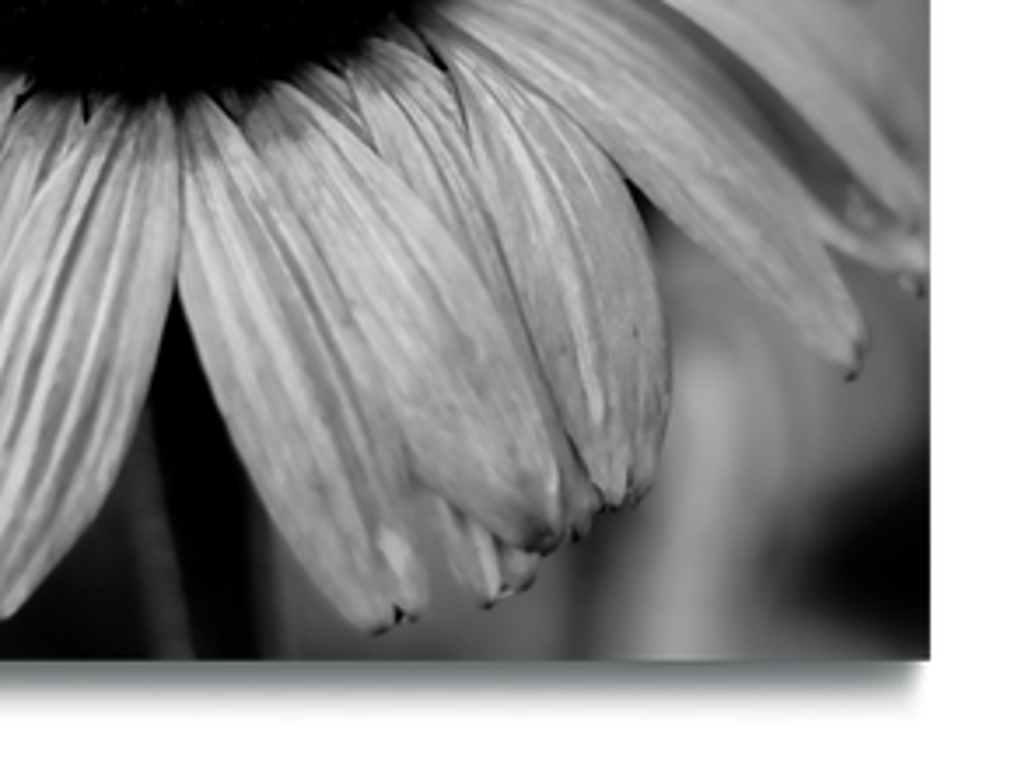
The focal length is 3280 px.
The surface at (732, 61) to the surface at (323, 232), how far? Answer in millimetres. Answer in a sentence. The distance of the surface at (732, 61) from the surface at (323, 232) is about 31 mm.
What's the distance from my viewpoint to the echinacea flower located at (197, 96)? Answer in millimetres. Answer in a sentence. In camera coordinates, the echinacea flower located at (197, 96) has a depth of 176 mm.
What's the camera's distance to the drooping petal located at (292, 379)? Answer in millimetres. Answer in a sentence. The estimated depth of the drooping petal located at (292, 379) from the camera is 167 mm.
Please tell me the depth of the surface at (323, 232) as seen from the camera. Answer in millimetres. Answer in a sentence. The distance from the camera to the surface at (323, 232) is 171 mm.
